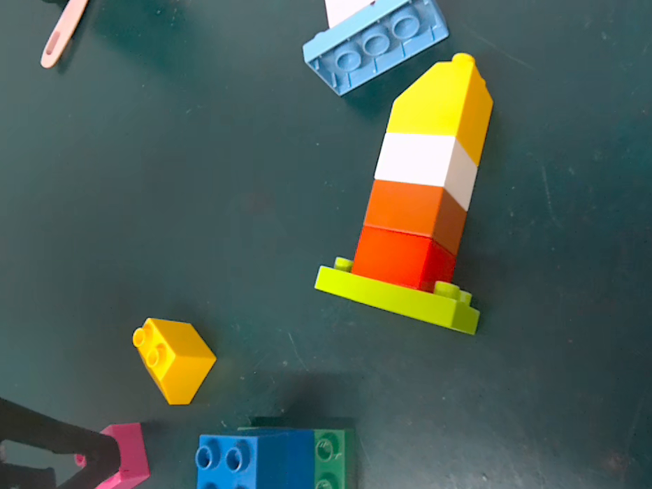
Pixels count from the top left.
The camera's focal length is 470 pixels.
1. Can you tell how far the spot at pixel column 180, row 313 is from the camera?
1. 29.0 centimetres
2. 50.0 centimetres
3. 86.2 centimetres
1.
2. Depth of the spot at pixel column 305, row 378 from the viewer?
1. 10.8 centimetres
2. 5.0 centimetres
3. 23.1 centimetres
3.
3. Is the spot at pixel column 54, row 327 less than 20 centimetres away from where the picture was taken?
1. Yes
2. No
2.
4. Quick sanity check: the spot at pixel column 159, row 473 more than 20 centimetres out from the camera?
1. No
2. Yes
2.
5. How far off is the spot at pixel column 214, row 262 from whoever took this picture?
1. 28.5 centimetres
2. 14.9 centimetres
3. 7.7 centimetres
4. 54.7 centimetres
1.
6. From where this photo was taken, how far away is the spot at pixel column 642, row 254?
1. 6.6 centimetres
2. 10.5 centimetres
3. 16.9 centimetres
3.
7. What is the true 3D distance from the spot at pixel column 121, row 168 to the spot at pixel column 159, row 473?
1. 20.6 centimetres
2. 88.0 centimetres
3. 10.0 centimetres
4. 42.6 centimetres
1.
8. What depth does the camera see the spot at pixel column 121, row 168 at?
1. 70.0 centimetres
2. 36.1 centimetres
2.
